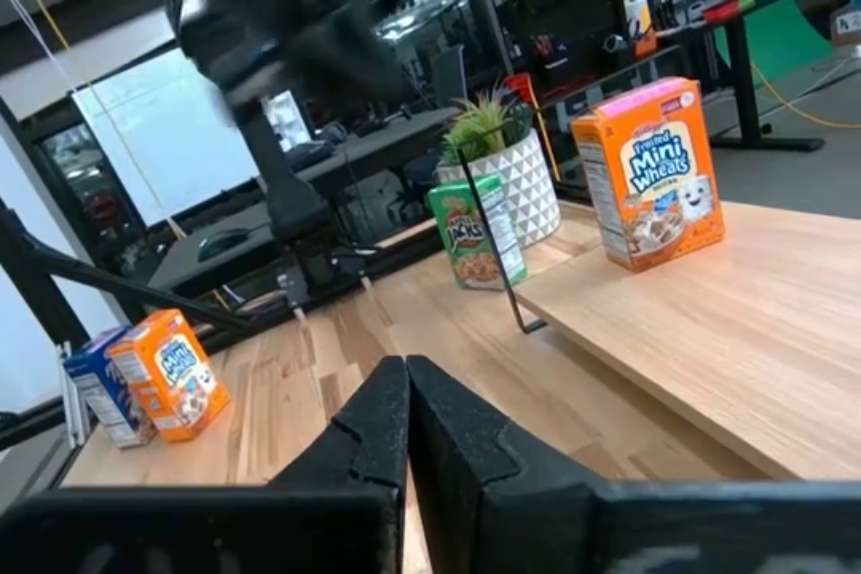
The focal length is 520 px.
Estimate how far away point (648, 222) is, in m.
0.386
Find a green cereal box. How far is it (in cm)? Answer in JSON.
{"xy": [458, 217], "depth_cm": 57.8}
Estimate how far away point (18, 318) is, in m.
2.796
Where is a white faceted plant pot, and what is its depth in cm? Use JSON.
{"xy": [515, 165], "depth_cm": 62.0}
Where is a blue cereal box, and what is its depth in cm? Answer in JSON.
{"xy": [93, 373], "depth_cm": 54.8}
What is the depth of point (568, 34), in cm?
211.4
